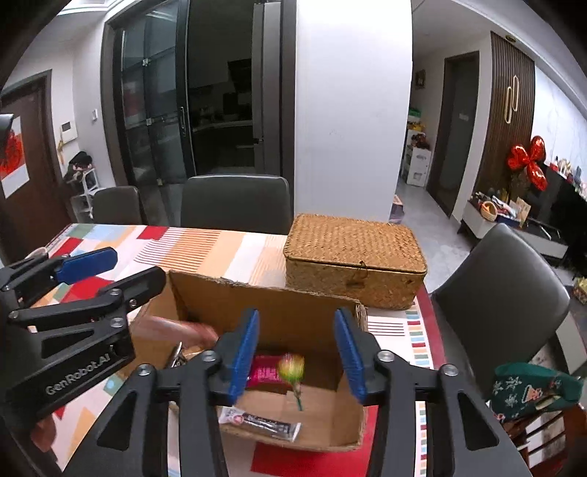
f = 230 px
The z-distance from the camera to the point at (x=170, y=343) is 9.7 inches.
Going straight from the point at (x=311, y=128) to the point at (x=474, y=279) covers 40.8 inches.
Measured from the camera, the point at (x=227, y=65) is 93.1 inches away.
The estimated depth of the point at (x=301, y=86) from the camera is 36.9 inches.
